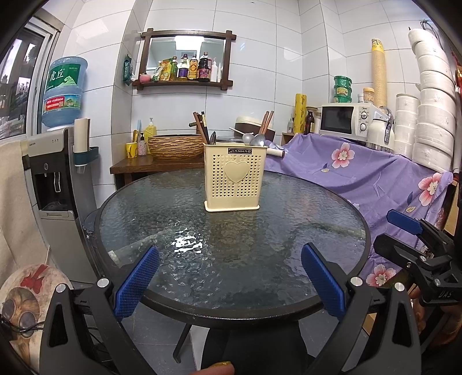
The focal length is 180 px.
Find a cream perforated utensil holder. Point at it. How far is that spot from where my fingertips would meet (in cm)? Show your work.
Where the fingertips would meet: pixel (230, 240), depth ≈ 13.1 cm
Cream perforated utensil holder: pixel (234, 177), depth ≈ 39.4 cm
Forward = object depth - fingertip depth = 39.4 - 13.1 = 26.3 cm
Right of the fingertips ≈ 0.8 cm
Down from the fingertips ≈ -7.3 cm
Straight-line distance = √(forward² + right² + down²) = √(26.3² + 0.8² + (-7.3)²) = 27.3 cm
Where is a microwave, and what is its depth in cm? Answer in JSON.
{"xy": [346, 118], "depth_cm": 87.1}
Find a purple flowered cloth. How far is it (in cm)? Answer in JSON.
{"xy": [375, 176], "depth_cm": 61.9}
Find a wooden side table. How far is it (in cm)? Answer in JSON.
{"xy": [156, 166], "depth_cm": 88.6}
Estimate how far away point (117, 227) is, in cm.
31.4
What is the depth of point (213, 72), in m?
1.095
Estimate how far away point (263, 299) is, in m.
0.192
